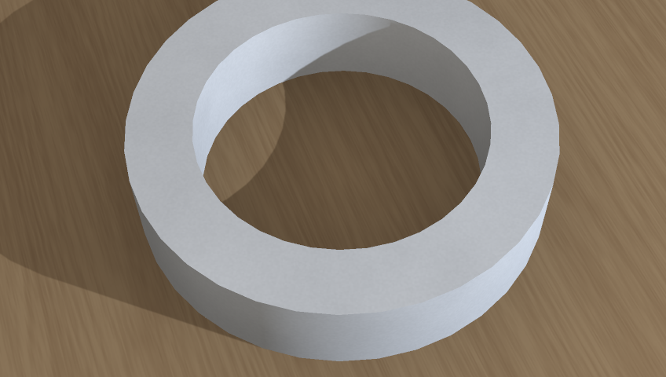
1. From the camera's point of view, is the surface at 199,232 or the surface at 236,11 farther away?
surface at 236,11
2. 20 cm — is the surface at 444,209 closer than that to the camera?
no
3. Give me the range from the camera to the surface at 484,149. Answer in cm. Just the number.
28.4
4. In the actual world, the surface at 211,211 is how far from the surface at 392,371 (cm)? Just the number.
5.8
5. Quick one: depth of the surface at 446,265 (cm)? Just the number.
24.9
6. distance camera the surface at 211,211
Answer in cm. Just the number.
25.8
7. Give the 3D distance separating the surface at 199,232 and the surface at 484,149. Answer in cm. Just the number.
8.0
